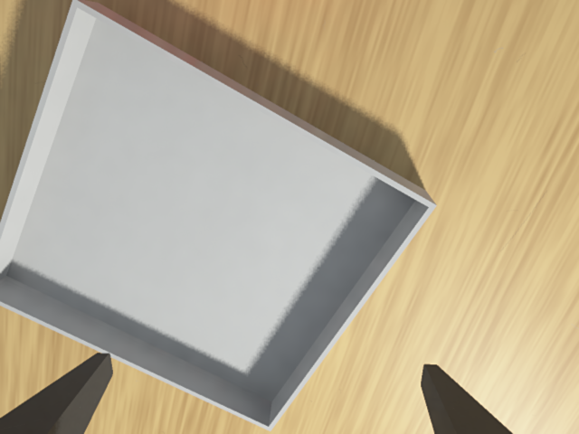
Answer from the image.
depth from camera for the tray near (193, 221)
262 millimetres
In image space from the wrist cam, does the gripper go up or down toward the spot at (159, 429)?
Down
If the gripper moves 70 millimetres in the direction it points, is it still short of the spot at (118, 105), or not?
Yes
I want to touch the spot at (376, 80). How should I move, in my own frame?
50 millimetres right, then 85 millimetres up, then 120 millimetres forward
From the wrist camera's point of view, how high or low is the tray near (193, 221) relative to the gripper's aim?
6 millimetres up
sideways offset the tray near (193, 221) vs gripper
52 millimetres left
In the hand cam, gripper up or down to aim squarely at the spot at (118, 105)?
Up
